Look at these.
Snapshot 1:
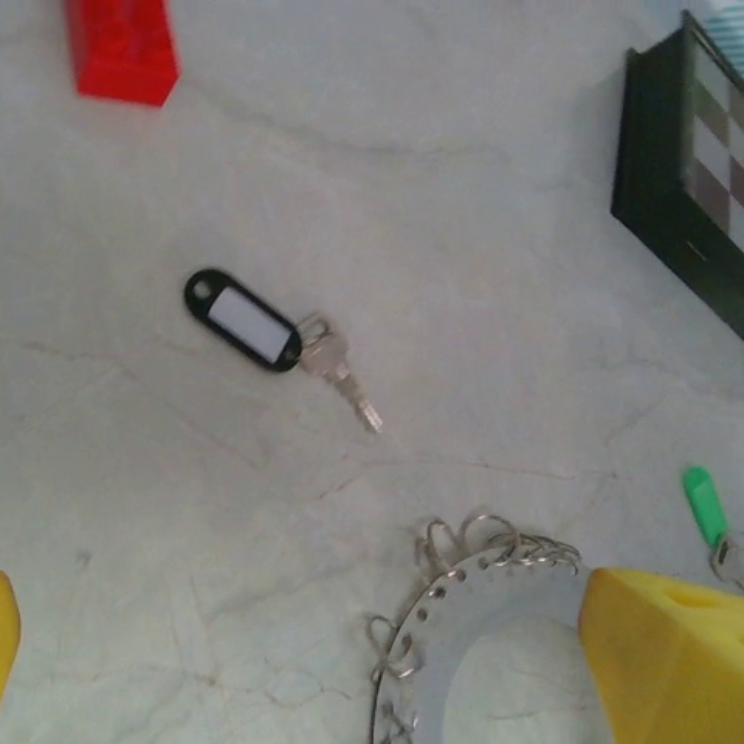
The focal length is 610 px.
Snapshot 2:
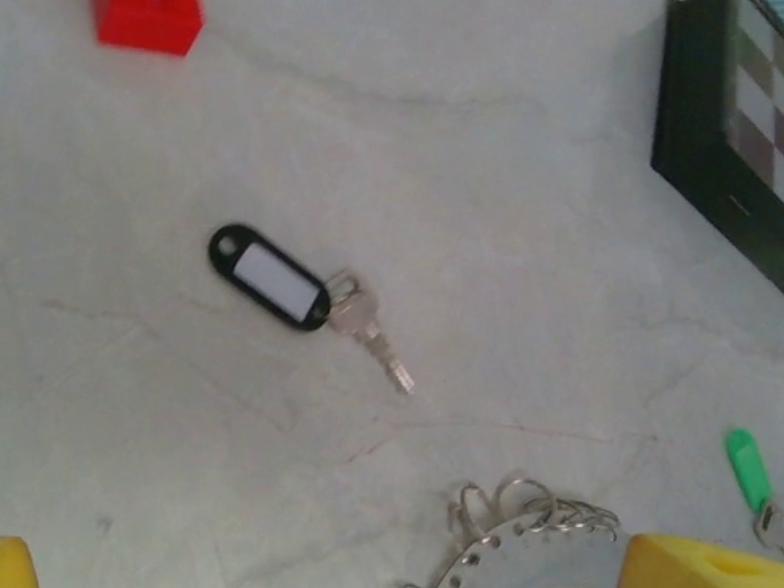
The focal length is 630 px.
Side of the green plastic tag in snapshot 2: right.
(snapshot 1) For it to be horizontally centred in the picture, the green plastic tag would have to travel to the left.
